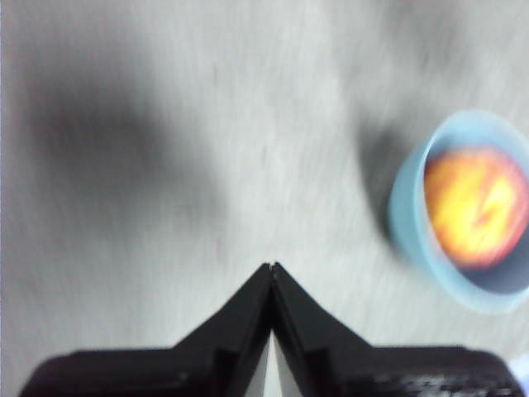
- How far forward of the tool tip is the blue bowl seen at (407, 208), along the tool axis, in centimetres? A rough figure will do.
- 10 cm
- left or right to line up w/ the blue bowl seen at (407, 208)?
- Right
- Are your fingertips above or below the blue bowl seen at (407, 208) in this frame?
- Below
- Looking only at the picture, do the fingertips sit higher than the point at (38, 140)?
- No
